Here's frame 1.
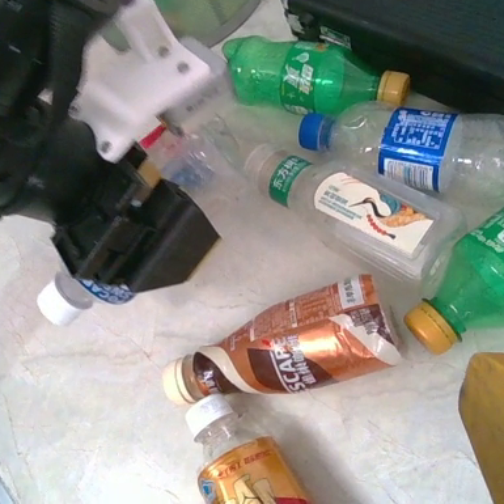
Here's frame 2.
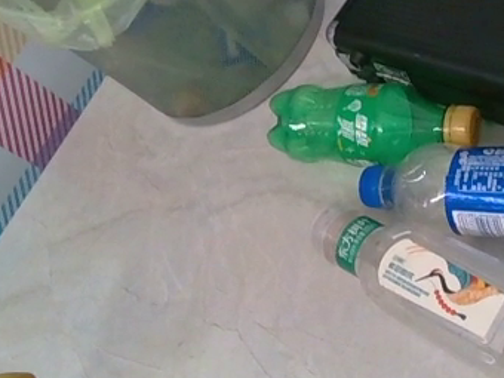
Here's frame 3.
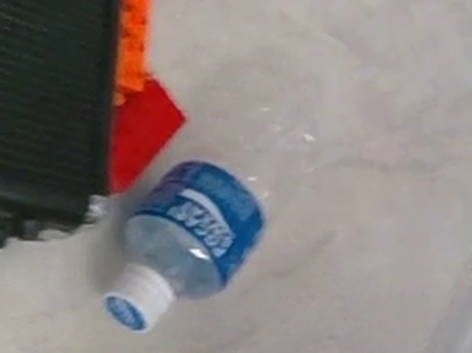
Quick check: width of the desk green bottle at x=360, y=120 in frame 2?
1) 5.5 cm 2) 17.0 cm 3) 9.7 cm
1) 5.5 cm
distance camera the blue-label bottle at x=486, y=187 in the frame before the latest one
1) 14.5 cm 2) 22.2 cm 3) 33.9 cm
3) 33.9 cm
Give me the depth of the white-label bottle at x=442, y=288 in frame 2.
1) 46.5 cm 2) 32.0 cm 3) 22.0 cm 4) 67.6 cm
2) 32.0 cm
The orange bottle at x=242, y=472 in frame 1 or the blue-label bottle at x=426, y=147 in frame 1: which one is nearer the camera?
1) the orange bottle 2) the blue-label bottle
1) the orange bottle
